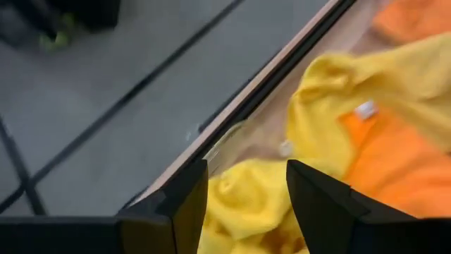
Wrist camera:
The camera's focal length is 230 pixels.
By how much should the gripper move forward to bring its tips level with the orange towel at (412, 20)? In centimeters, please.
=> Roughly 28.7 cm.
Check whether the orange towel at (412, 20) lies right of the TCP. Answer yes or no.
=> Yes.
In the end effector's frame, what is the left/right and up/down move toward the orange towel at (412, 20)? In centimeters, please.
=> Right 27.2 cm and up 9.4 cm.
